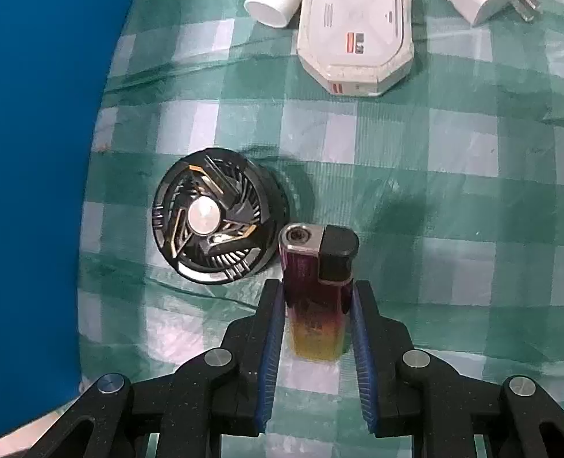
When the spot at 63,241 and the spot at 34,174 are compared by camera distance, the farther is the spot at 63,241.
Comparing how far the spot at 545,322 and the spot at 113,215 are from the camera, the nearer is the spot at 545,322.
Straight-line distance, the spot at 487,95 to the spot at 63,241: 24.4 centimetres.
The estimated depth of the spot at 524,390 from the camera is 5.8 centimetres.
Of the pair the spot at 487,95 and the spot at 172,68, the one farther out is the spot at 172,68.
The real-world distance between the spot at 545,322 and the spot at 524,390 is approximately 10.9 centimetres.
